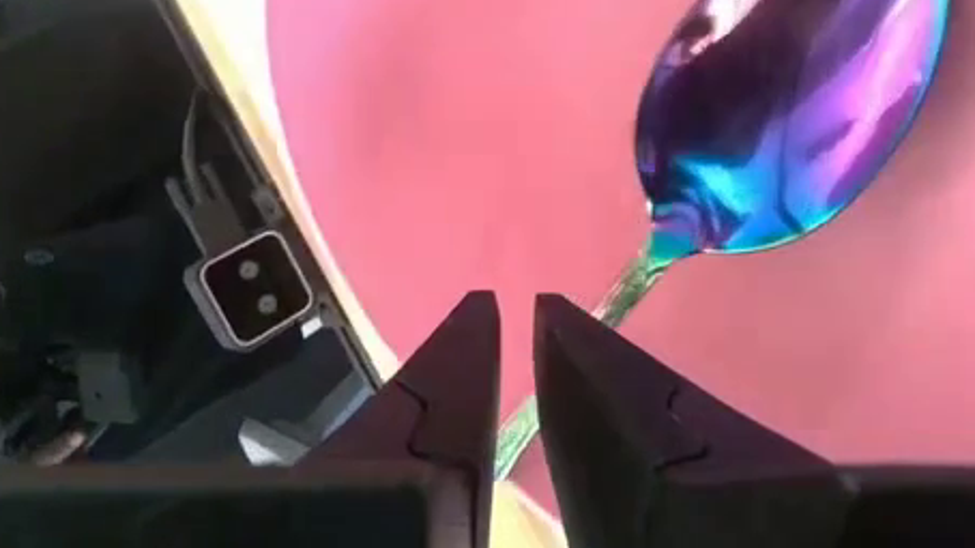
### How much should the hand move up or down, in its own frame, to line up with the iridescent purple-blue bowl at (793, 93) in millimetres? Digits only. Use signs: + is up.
+33

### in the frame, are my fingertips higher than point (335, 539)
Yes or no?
Yes.

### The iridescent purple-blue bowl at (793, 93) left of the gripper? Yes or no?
No.

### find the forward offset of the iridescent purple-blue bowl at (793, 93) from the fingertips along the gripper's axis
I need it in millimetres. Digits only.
16

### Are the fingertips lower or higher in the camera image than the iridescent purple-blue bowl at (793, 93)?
Lower.

